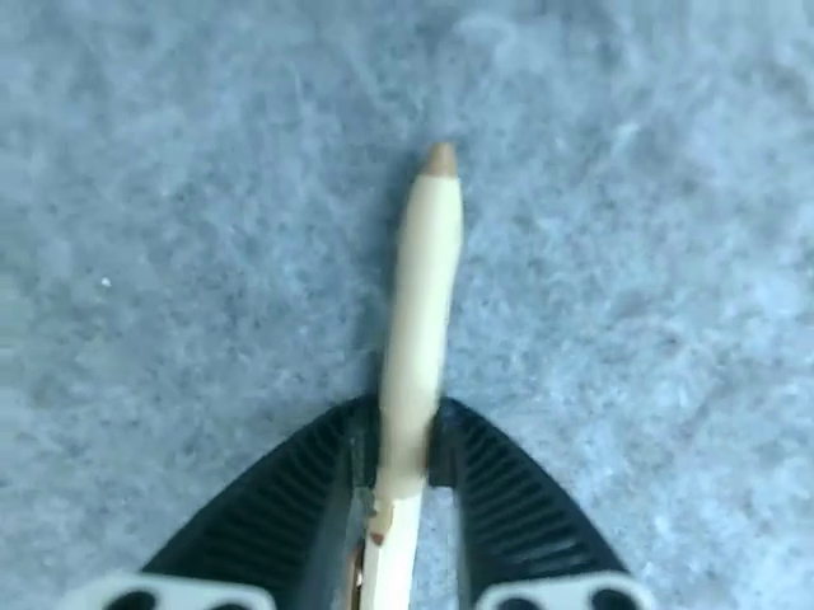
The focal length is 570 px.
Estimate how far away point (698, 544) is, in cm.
12.7
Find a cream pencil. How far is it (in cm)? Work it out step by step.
Location: (426, 272)
Opposite edges: (382, 373), (440, 381)
Apparent size = sqrt((440 - 382)**2 + (381 - 373)**2) = 59 px
Physical size ~ 1.1 cm
Depth = focal length * physical size / apparent size = 570 * 1.1 / 59 = 10.6 cm
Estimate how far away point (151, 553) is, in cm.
12.7
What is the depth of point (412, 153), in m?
0.101
